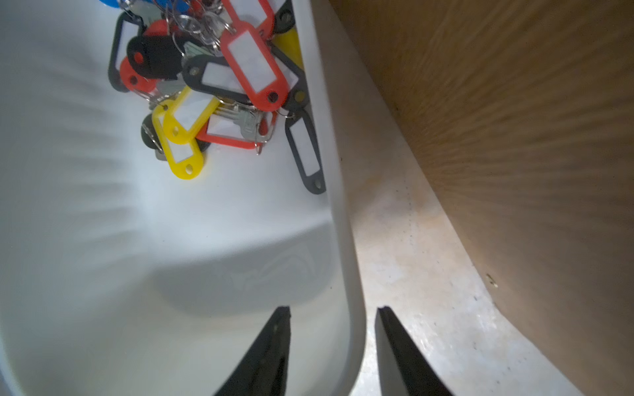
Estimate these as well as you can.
TCP aim correction toward the keys at pixel [219, 85] (centimeters; count right and down as positive)	(-5.9, -8.3)
the keys at pixel [219, 85] forward offset from the fingertips along the approach axis (centimeters)	7.2
